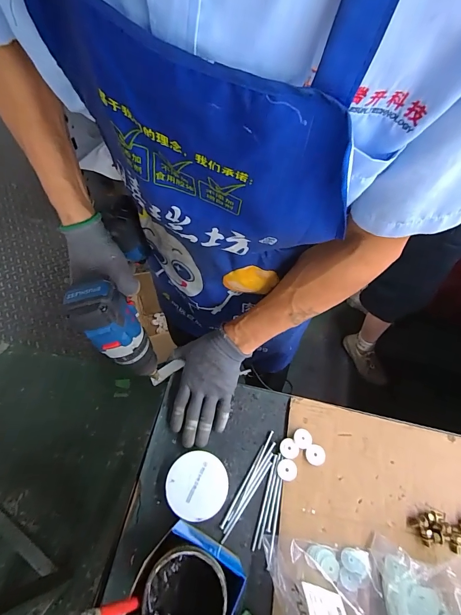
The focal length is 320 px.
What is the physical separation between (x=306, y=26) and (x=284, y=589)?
0.531m

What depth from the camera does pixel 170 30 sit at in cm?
17.0

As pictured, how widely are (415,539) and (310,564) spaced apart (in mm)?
148

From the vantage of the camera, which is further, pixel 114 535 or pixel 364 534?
pixel 114 535

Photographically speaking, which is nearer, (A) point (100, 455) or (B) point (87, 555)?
(B) point (87, 555)

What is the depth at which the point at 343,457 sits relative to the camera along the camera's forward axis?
0.488 metres

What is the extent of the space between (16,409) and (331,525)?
3.981ft

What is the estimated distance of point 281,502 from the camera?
45.4cm

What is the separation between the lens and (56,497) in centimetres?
105.0

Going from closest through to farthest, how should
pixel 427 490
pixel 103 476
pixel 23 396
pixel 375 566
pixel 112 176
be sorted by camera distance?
pixel 375 566, pixel 427 490, pixel 112 176, pixel 103 476, pixel 23 396

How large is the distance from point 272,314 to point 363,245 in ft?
0.490

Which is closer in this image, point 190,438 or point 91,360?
point 190,438

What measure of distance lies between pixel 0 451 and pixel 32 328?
485 millimetres

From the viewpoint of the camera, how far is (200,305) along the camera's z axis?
56.0 cm

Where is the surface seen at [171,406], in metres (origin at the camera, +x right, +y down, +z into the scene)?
(-0.094, 0.157, 0.513)

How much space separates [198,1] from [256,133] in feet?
0.217

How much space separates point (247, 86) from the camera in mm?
171

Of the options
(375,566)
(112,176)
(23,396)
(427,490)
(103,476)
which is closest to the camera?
(375,566)

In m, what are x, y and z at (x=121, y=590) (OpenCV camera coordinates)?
(-0.131, 0.342, 0.391)

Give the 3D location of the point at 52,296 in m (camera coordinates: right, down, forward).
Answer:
(-0.812, -0.049, 1.476)

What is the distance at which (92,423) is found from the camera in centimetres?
119.6

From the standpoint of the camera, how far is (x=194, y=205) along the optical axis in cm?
30.5

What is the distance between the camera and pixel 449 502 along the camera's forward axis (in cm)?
46.0
